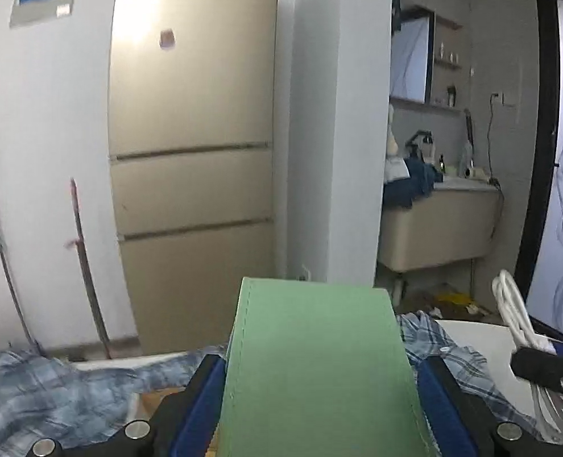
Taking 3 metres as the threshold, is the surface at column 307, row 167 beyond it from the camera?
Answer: no
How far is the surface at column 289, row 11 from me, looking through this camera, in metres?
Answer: 1.49 metres.
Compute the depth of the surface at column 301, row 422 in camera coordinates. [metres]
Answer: 0.10 metres.
